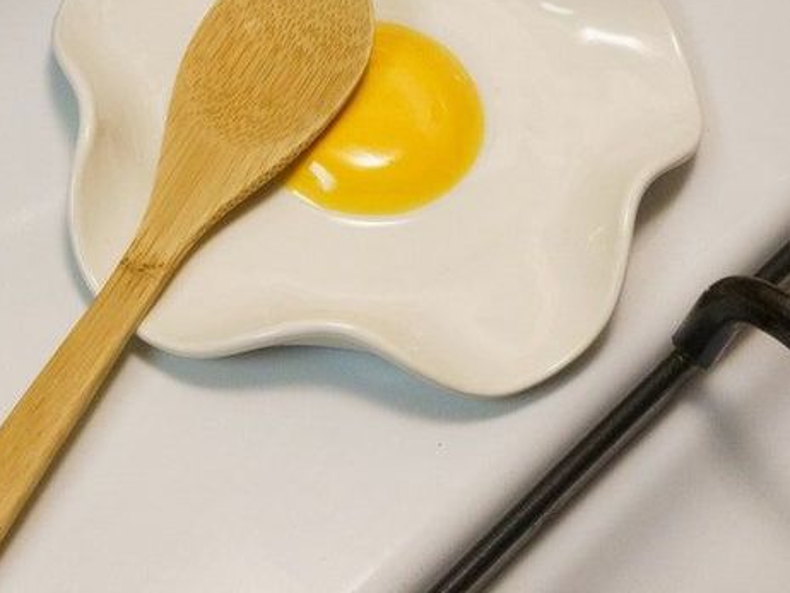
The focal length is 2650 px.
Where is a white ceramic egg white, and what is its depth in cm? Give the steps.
Position in the image: (518, 55)
Edges: (55, 33), (648, 180)
Span in the image = sqrt((648 - 55)^2 + (180 - 33)^2) = 611 px
True span: about 19.7 cm
Depth = focal length * true span / span in the image = 2650 * 19.7 / 611 = 85.4 cm
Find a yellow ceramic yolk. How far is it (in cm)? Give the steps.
Position in the image: (397, 130)
Edges: (334, 209), (457, 57)
Span in the image = sqrt((457 - 334)^2 + (209 - 57)^2) = 196 px
True span: about 6.3 cm
Depth = focal length * true span / span in the image = 2650 * 6.3 / 196 = 85.2 cm
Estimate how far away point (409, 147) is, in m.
0.850
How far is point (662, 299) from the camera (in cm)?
83.0
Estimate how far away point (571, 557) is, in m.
0.806
